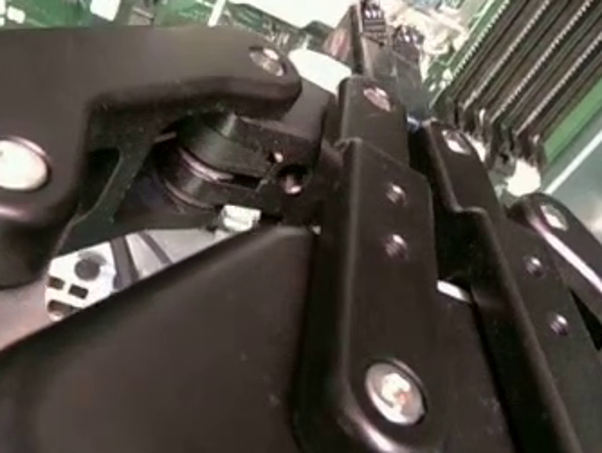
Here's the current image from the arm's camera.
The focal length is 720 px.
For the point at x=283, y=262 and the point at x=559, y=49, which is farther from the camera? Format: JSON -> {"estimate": "point at x=559, y=49"}
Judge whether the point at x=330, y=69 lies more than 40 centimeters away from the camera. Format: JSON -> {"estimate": false}
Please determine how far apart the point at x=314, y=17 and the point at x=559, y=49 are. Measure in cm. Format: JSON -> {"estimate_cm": 7.2}
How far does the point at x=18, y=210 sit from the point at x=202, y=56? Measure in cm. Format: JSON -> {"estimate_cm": 4.8}
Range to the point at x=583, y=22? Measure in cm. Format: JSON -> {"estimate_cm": 19.8}
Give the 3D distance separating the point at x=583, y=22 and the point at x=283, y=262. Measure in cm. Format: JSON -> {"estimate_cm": 15.1}
